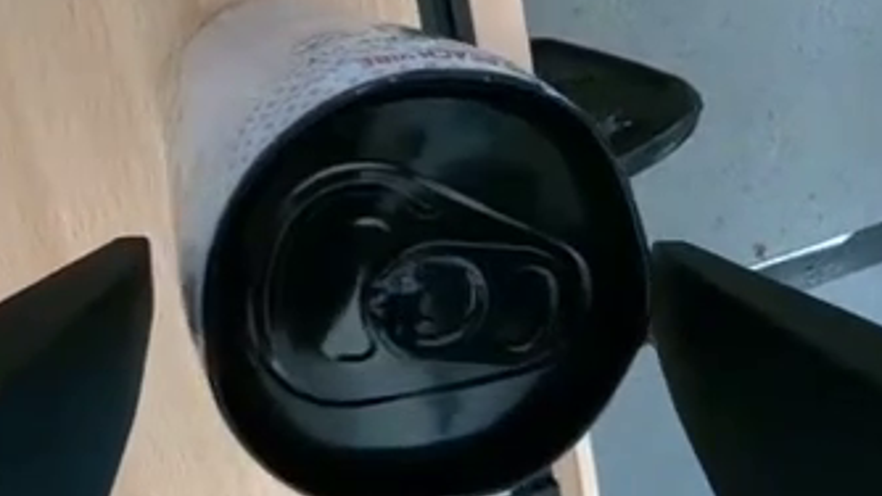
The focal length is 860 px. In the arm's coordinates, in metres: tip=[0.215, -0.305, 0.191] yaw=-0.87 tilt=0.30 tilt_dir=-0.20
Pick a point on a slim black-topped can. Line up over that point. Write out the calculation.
Slim black-topped can: pixel (413, 286)
Where the gripper would land: (403, 276)
Offset right in the image ≈ -0.004 m
Offset up in the image ≈ 0.005 m
Image right, in the arm's axes = (cos(yaw), sin(yaw)) = (cos(-0.87), sin(-0.87)) = (0.645, -0.764)
Image up, in the arm's axes = (-sin(yaw), cos(yaw)) = (0.764, 0.645)
Move = offset right × image right + offset up × image up = -0.004 × (0.645, -0.764) + 0.005 × (0.764, 0.645) = (0.001, 0.006) m
Goal = tip + move = (0.215, -0.305) + (0.001, 0.006) = (0.216, -0.299) m
Length of the move = √(0.001² + 0.006²) = 0.006 m
Lined up to begin with (within 0.02 m)? 0.006 < 0.02, so yes
